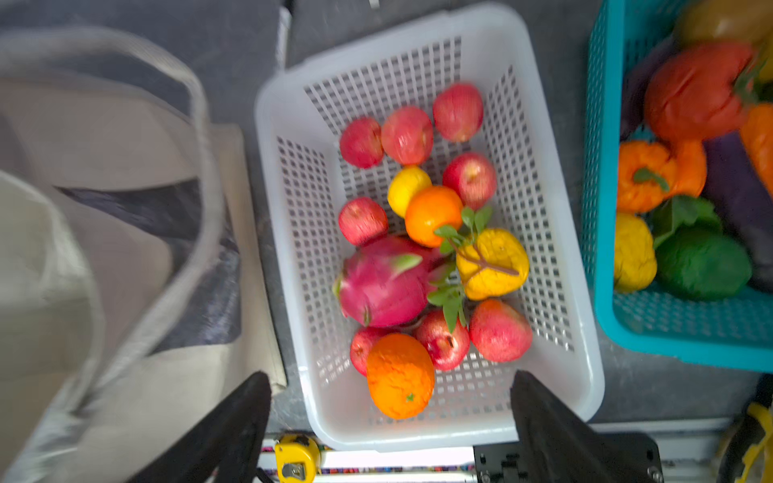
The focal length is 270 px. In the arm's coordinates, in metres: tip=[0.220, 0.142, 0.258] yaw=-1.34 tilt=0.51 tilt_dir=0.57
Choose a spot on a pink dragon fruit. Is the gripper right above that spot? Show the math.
Pink dragon fruit: at (382, 287)
Going straight down, the gripper lands at: (419, 289)
Error right in the picture ≈ -0.034 m
Error up in the picture ≈ 0.003 m
Picture right, in the arm's axes = (cos(yaw), sin(yaw)) = (cos(-1.34), sin(-1.34)) = (0.229, -0.973)
Picture up, in the arm's axes = (-sin(yaw), cos(yaw)) = (0.973, 0.229)
Move = error right × picture right + error up × picture up = -0.034 × (0.229, -0.973) + 0.003 × (0.973, 0.229) = (-0.005, 0.034) m
Target = tip + move = (0.220, 0.142) + (-0.005, 0.034) = (0.215, 0.176) m
Length of the move = √((-0.005)² + 0.034²) = 0.034 m
Lined up (within 0.02 m)? 0.034 ≥ 0.02, so no
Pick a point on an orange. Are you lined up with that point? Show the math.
Orange: at (401, 369)
Going straight down, the gripper lands at: (419, 289)
Error right in the picture ≈ -0.015 m
Error up in the picture ≈ -0.061 m
Picture right, in the arm's axes = (cos(yaw), sin(yaw)) = (cos(-1.34), sin(-1.34)) = (0.229, -0.973)
Picture up, in the arm's axes = (-sin(yaw), cos(yaw)) = (0.973, 0.229)
Move = error right × picture right + error up × picture up = -0.015 × (0.229, -0.973) + (-0.061) × (0.973, 0.229) = (-0.063, 0.001) m
Target = tip + move = (0.220, 0.142) + (-0.063, 0.001) = (0.157, 0.143) m
Length of the move = √((-0.063)² + 0.001²) = 0.063 m
Lined up (within 0.02 m)? 0.063 ≥ 0.02, so no
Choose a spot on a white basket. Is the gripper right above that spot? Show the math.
White basket: at (393, 69)
Going straight down, the gripper lands at: (419, 289)
Error right in the picture ≈ -0.027 m
Error up in the picture ≈ 0.207 m
Picture right, in the arm's axes = (cos(yaw), sin(yaw)) = (cos(-1.34), sin(-1.34)) = (0.229, -0.973)
Picture up, in the arm's axes = (-sin(yaw), cos(yaw)) = (0.973, 0.229)
Move = error right × picture right + error up × picture up = -0.027 × (0.229, -0.973) + 0.207 × (0.973, 0.229) = (0.195, 0.074) m
Target = tip + move = (0.220, 0.142) + (0.195, 0.074) = (0.415, 0.216) m
Length of the move = √(0.195² + 0.074²) = 0.209 m
Lined up (within 0.02 m)? 0.209 ≥ 0.02, so no
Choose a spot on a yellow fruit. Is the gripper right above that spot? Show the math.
Yellow fruit: at (412, 180)
Going straight down, the gripper lands at: (419, 289)
Error right in the picture ≈ -0.010 m
Error up in the picture ≈ 0.105 m
Picture right, in the arm's axes = (cos(yaw), sin(yaw)) = (cos(-1.34), sin(-1.34)) = (0.229, -0.973)
Picture up, in the arm's axes = (-sin(yaw), cos(yaw)) = (0.973, 0.229)
Move = error right × picture right + error up × picture up = -0.010 × (0.229, -0.973) + 0.105 × (0.973, 0.229) = (0.100, 0.034) m
Target = tip + move = (0.220, 0.142) + (0.100, 0.034) = (0.320, 0.176) m
Length of the move = √(0.100² + 0.034²) = 0.106 m
Lined up (within 0.02 m)? 0.106 ≥ 0.02, so no
